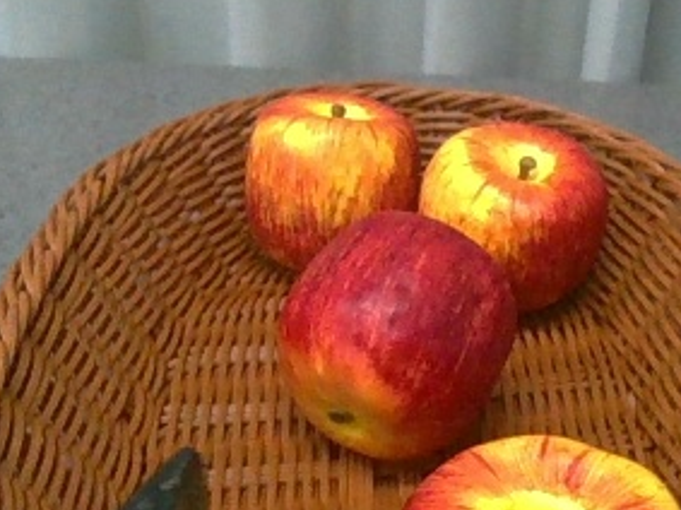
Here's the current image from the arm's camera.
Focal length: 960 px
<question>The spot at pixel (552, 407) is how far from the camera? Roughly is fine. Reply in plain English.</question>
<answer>33 cm from the camera.</answer>
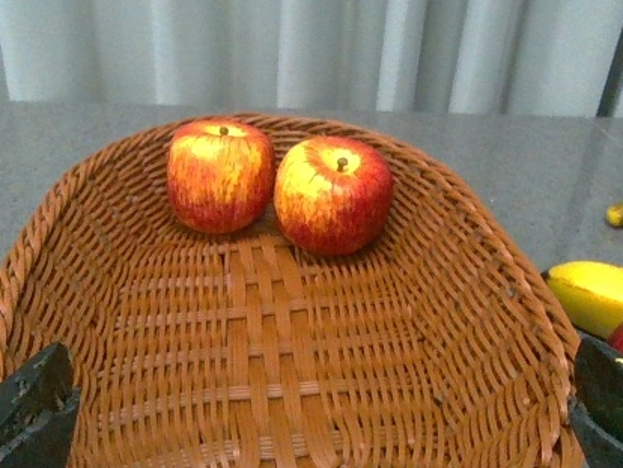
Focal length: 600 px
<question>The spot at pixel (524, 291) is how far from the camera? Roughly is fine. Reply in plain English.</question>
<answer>27 cm from the camera.</answer>
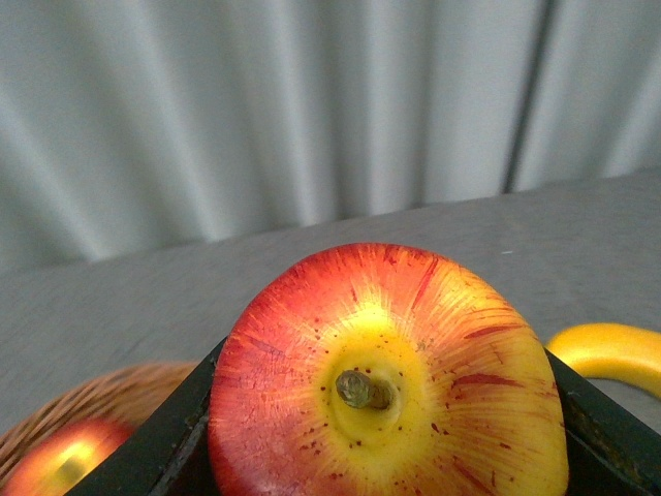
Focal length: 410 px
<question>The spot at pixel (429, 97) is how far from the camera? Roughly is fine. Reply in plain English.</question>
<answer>43 cm from the camera.</answer>
